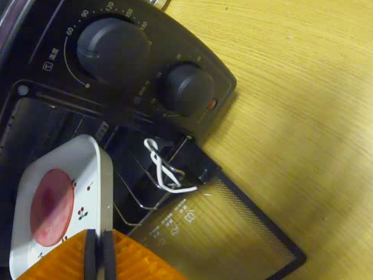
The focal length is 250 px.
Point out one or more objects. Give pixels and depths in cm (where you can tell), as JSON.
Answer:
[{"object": "light wooden table", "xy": [336, 73]}, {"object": "white rounded-rectangular plate", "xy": [82, 170]}, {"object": "black toaster oven", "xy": [35, 42], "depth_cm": 9.0}]

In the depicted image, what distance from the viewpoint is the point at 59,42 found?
97 millimetres

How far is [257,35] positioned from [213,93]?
11.7cm

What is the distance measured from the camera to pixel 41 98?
108 mm

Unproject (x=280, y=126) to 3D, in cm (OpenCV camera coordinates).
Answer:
(8.2, -1.2, 20.7)

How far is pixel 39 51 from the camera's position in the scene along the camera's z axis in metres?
0.09

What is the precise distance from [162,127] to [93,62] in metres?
0.08

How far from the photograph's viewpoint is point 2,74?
88mm

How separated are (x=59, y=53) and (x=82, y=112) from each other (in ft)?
0.14

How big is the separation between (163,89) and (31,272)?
138 mm

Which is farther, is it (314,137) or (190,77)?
(314,137)

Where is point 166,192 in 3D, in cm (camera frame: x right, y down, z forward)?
(-1.5, 4.9, 20.4)

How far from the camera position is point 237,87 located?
240 millimetres

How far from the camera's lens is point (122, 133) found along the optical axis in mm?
266

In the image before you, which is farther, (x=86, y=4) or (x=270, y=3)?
(x=270, y=3)

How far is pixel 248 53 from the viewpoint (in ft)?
0.78

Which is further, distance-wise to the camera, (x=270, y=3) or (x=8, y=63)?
(x=270, y=3)

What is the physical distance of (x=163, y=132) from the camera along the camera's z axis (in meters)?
0.18
